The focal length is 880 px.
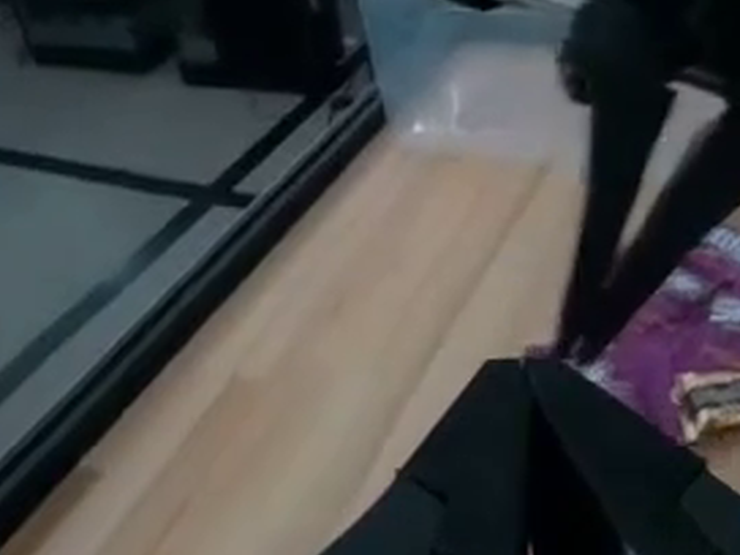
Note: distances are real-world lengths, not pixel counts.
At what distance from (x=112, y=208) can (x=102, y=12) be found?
0.906 meters

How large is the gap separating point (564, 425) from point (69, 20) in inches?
122.02

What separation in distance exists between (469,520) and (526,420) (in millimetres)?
22

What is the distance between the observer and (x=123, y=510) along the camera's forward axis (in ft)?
1.310

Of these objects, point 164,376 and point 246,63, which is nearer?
point 164,376

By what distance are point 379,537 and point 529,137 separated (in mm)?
517

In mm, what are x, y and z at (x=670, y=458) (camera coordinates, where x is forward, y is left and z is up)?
(75, -26, -16)

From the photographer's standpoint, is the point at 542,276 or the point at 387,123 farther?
the point at 387,123

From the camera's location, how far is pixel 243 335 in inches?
18.87

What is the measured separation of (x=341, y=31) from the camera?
2.677 m

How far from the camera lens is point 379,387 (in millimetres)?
435

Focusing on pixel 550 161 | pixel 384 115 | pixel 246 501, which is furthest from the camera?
pixel 384 115

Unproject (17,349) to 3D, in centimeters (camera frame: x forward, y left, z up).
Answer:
(185.3, 71.5, -14.6)

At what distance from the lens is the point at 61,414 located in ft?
1.407

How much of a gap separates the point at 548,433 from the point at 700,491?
1.8 cm

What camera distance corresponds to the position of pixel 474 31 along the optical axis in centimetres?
52.2

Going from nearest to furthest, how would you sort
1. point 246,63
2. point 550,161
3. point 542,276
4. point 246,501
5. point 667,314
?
point 246,501
point 667,314
point 542,276
point 550,161
point 246,63

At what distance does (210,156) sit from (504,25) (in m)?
1.945

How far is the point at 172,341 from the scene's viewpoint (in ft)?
1.566

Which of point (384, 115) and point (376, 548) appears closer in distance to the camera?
point (376, 548)

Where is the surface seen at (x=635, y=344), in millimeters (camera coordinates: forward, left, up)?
(428, -131, -33)

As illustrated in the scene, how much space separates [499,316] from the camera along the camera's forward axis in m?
0.462

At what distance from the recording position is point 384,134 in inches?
24.80
